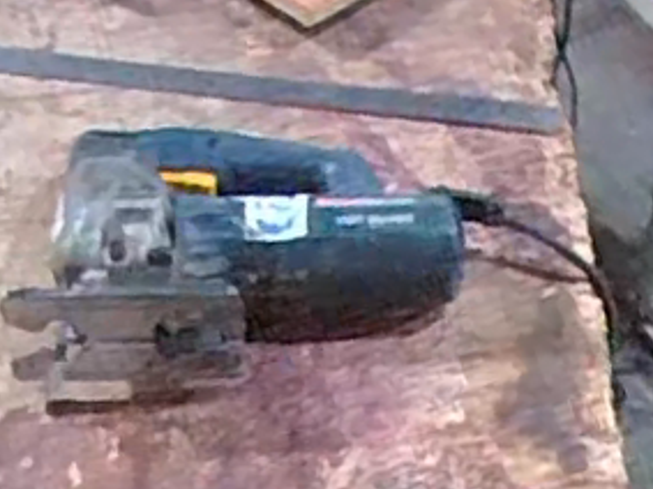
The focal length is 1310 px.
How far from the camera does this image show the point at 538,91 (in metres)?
0.945

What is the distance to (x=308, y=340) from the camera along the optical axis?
79.4 centimetres

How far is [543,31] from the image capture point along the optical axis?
981 millimetres

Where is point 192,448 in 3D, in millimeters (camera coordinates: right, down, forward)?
(-76, 116, 746)

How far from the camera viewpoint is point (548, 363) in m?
0.776

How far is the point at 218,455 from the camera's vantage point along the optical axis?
741 mm

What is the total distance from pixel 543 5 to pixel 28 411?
0.501m

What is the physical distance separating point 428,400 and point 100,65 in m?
0.400

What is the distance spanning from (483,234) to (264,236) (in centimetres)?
15.8

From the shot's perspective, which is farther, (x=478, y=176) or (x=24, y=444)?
(x=478, y=176)

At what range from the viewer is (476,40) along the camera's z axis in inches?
38.90

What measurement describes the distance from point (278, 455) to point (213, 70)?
1.156ft

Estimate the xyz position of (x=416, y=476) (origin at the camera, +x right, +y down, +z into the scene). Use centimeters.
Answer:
(5.0, 12.8, 72.4)

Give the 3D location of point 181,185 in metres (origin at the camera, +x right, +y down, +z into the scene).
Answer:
(-0.090, -0.037, 0.822)

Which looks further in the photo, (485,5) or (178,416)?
(485,5)

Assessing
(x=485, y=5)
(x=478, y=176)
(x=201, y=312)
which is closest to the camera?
(x=201, y=312)

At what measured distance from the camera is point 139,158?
0.820 m

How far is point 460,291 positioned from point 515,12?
0.290 metres

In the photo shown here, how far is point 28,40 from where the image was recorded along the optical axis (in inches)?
40.31

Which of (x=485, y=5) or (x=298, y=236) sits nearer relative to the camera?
(x=298, y=236)

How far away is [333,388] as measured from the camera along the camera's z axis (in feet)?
2.518

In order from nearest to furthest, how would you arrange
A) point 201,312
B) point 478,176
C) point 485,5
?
point 201,312, point 478,176, point 485,5

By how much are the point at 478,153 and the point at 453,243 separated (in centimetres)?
13.7
